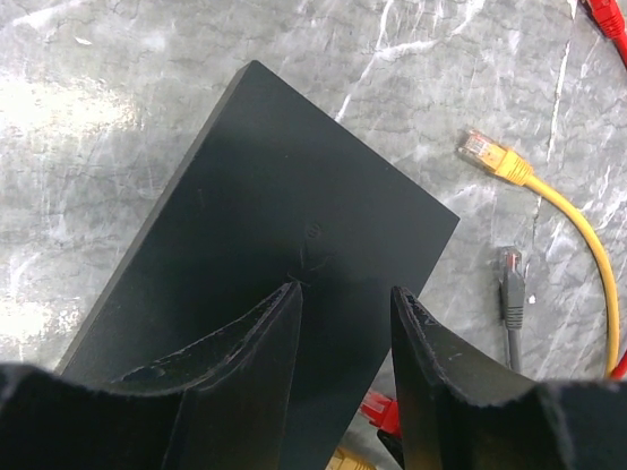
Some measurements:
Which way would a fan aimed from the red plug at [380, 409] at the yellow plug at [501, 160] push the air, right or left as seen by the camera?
Right.
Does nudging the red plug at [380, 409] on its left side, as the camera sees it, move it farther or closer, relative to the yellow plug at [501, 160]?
Closer.
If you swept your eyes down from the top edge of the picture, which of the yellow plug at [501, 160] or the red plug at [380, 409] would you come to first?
The yellow plug.
